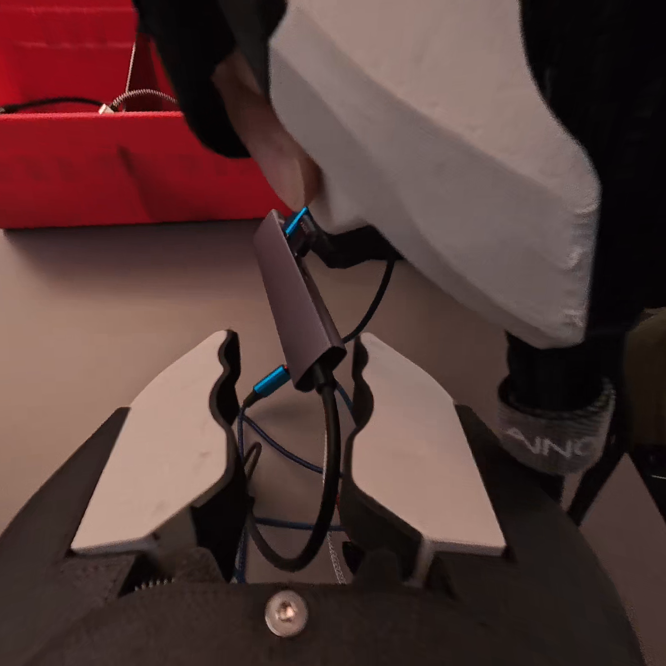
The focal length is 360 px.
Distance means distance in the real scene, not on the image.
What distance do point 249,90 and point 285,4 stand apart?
0.030m

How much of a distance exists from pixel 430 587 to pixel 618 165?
0.067 meters

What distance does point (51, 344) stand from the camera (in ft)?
0.841

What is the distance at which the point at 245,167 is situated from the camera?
29.0 centimetres

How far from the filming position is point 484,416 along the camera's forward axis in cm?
27.8

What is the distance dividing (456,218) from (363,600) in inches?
2.08

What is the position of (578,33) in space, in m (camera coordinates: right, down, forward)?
(0.025, -0.030, 0.043)

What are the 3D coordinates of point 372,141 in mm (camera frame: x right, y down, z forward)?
(4, -22, 45)

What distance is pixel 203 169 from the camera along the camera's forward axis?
0.285m

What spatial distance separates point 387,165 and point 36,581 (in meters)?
0.079

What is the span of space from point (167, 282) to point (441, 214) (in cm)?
29.6

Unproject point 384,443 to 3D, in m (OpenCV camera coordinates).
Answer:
(0.011, 0.025, 0.081)

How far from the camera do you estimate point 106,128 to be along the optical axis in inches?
9.47

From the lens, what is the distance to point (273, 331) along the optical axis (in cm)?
29.0

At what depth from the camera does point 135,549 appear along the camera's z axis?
56 mm

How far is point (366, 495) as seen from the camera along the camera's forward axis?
0.224 ft

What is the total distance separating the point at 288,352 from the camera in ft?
0.411

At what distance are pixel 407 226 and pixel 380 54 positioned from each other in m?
0.019
